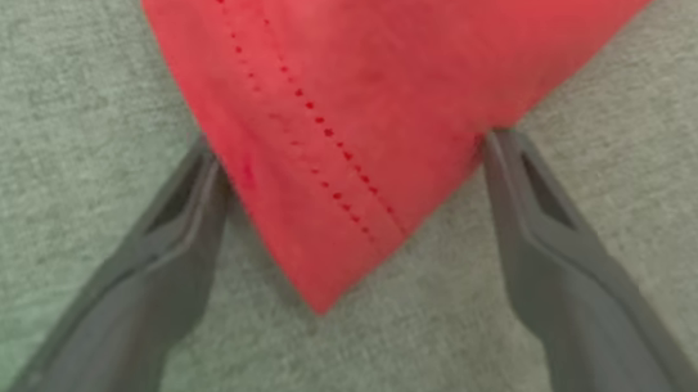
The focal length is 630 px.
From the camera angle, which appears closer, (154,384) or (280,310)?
(154,384)

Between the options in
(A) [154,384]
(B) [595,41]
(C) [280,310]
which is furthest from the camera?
(B) [595,41]

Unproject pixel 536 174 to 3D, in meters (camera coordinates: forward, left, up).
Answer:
(0.094, -0.029, 0.003)

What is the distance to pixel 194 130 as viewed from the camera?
0.099m

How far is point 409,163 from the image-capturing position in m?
0.101

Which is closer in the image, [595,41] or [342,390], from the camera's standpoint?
[342,390]

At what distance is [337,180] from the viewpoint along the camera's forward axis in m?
0.096

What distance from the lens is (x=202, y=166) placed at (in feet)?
0.309

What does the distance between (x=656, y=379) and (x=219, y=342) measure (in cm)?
5.9

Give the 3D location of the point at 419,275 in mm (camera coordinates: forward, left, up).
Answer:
(107, -12, -13)

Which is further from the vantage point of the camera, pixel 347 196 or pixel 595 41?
pixel 595 41

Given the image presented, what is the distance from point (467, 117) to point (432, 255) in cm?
2.5

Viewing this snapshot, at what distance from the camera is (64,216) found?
8.9 centimetres

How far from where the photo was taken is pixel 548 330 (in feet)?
0.272

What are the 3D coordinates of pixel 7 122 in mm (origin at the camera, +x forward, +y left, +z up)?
(91, 51, 11)

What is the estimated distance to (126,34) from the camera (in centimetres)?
10.2

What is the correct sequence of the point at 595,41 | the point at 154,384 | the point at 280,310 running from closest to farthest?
1. the point at 154,384
2. the point at 280,310
3. the point at 595,41

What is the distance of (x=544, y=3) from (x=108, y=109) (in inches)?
3.06

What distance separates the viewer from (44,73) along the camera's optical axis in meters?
0.095

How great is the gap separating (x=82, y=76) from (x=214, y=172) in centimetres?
2.7

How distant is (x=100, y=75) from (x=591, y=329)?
0.080 meters

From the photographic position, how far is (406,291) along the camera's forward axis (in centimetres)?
10.6

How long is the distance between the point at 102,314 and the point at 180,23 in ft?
0.160
